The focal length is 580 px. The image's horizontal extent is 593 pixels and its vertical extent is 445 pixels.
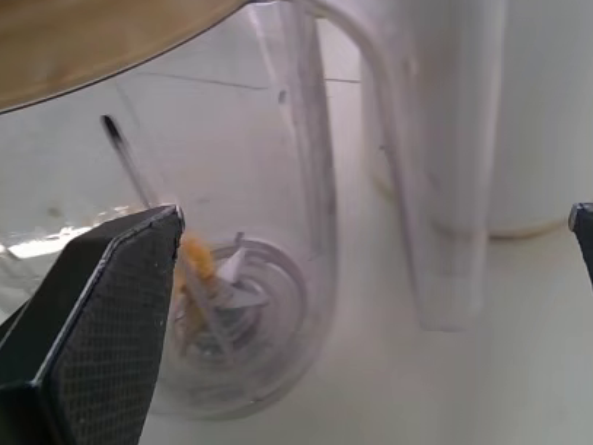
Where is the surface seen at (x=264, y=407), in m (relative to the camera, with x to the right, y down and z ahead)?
(-0.011, 0.067, 0.215)

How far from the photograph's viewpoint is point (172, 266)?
9.7 centimetres

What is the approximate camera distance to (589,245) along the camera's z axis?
94mm

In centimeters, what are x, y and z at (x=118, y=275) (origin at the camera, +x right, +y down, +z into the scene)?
(-2.3, 0.7, 7.5)

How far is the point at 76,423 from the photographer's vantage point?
6.3 cm

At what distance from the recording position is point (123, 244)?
7.8cm

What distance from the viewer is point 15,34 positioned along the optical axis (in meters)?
0.091

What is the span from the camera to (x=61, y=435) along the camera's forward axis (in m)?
0.061

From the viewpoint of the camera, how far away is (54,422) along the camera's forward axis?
0.197ft

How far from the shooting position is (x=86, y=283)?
6.9 centimetres

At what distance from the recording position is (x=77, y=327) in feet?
0.211

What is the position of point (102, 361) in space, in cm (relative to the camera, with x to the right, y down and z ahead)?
(-2.3, 1.6, 7.0)
